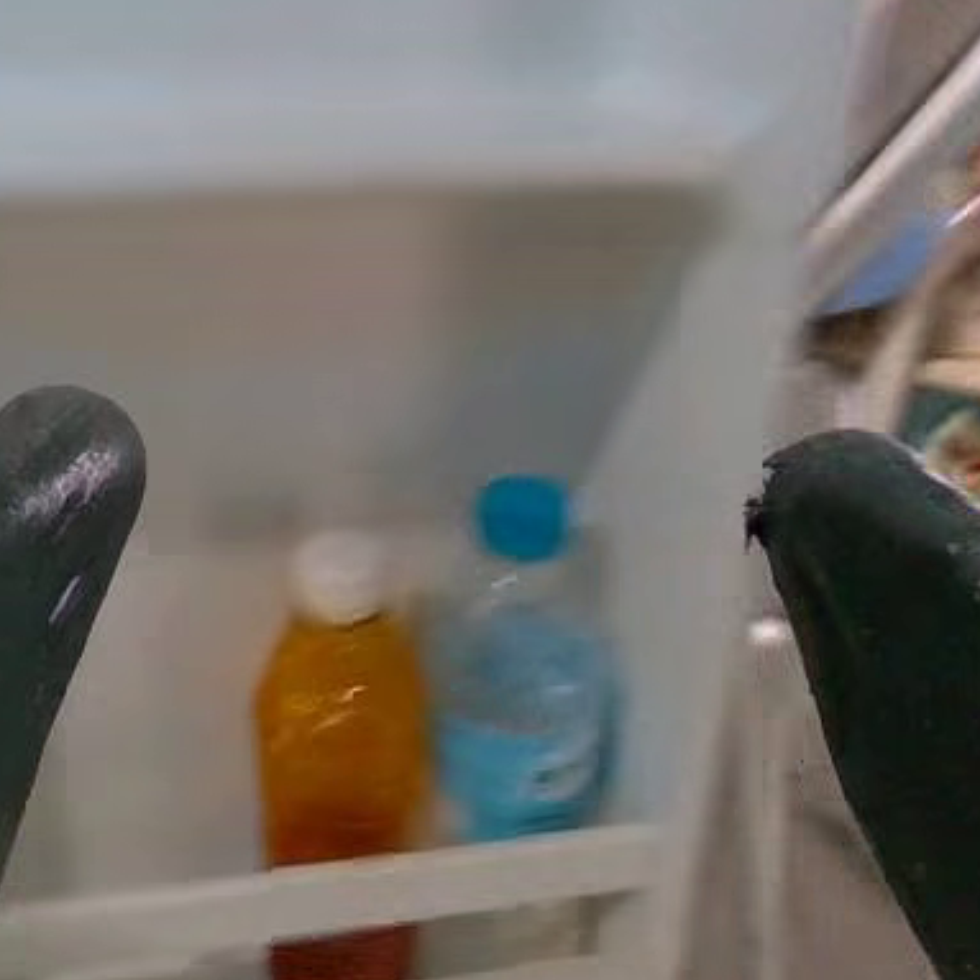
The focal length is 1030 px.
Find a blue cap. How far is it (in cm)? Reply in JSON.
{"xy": [520, 510], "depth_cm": 30.4}
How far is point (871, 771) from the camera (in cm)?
8.2
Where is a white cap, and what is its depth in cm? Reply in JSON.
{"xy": [339, 566], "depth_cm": 33.1}
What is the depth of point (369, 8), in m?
0.26
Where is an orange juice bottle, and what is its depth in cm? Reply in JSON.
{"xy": [339, 707], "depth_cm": 32.4}
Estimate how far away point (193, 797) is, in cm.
37.5
